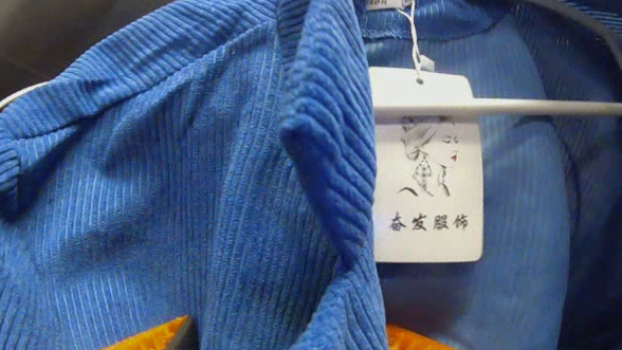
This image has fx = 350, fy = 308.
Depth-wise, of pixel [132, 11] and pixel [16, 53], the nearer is pixel [16, 53].
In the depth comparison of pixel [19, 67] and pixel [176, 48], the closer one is pixel [176, 48].
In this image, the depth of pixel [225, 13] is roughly 14 cm.
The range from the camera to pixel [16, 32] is 42 cm.
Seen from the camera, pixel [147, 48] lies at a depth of 14 cm.
